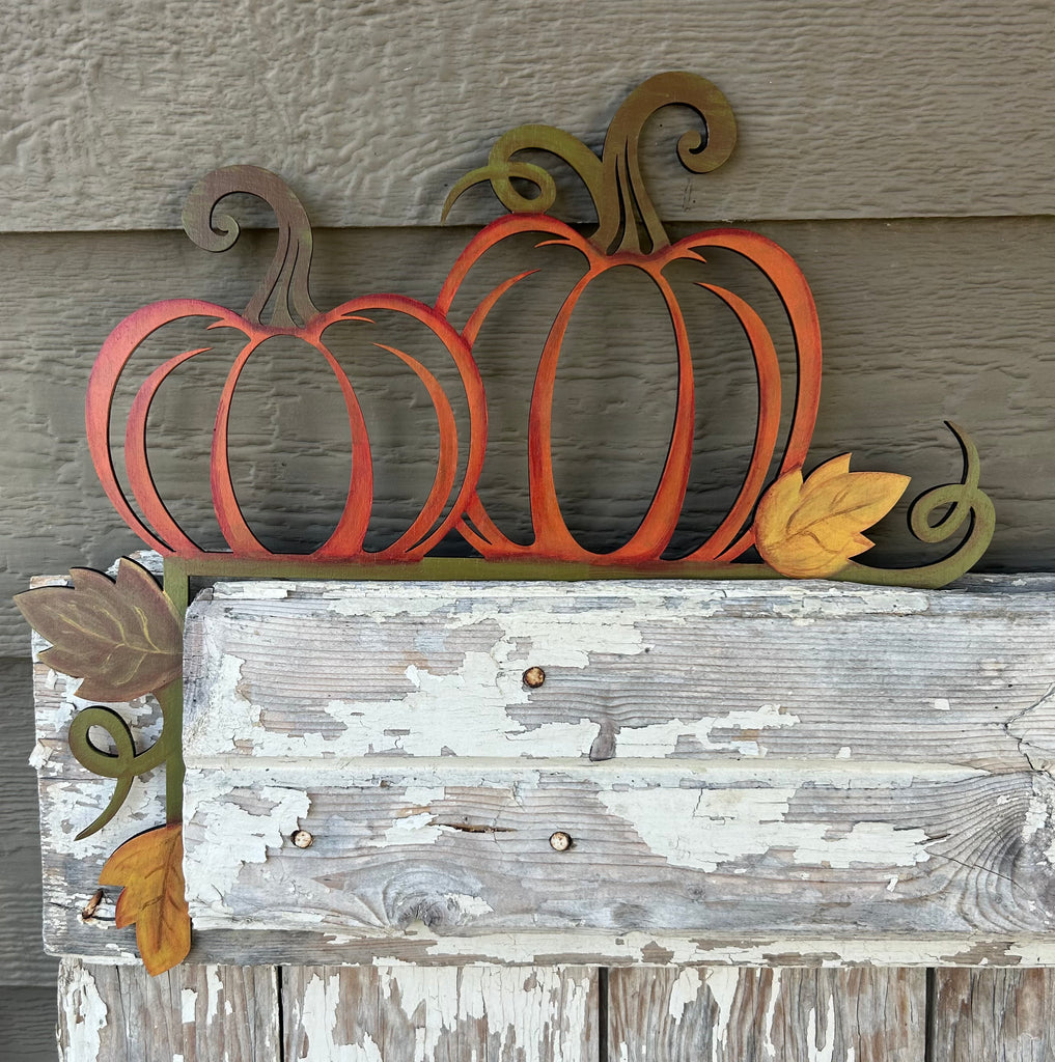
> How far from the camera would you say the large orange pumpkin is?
51.1 centimeters
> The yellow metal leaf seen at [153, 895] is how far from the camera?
52.0 centimeters
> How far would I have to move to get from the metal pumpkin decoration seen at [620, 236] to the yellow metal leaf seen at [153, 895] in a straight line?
35.8 centimeters
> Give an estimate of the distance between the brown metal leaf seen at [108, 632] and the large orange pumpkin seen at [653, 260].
29.0 centimeters
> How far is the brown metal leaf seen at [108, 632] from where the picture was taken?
51.5 centimeters
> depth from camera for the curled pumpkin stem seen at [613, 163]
50.9 centimeters
